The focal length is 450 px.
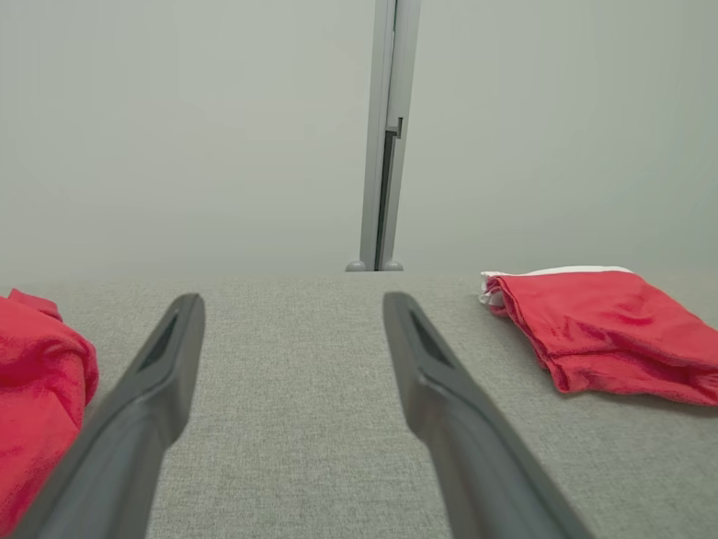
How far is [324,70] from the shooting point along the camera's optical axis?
28.43 inches

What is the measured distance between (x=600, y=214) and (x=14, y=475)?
96.6cm

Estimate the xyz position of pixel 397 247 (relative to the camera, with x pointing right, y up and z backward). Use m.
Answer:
(0.072, 0.041, -0.873)

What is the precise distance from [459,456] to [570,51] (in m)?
0.87

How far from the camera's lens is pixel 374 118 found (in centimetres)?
76.9

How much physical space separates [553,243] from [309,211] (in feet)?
1.57

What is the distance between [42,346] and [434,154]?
69.8 cm

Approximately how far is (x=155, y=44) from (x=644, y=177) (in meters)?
0.88

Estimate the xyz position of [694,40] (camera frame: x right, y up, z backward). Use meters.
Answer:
(0.559, 0.384, -0.798)

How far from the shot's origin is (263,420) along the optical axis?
10.99 inches

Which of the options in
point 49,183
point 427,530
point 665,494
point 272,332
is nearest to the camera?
point 427,530

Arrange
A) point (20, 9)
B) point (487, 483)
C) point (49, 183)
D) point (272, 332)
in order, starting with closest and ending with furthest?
point (487, 483) → point (272, 332) → point (20, 9) → point (49, 183)

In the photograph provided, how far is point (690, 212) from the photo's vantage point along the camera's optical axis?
3.069 ft

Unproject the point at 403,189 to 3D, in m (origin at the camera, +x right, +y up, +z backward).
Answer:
(0.078, 0.143, -0.828)

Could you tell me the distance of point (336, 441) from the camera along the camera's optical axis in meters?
0.27

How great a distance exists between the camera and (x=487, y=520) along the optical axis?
2.37 inches

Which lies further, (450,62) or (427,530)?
(450,62)

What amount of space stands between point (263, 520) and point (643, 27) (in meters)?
0.92

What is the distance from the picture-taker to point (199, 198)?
763 millimetres

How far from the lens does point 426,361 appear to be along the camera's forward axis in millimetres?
85

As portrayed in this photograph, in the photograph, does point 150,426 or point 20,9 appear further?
point 20,9

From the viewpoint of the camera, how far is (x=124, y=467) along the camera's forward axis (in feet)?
0.20
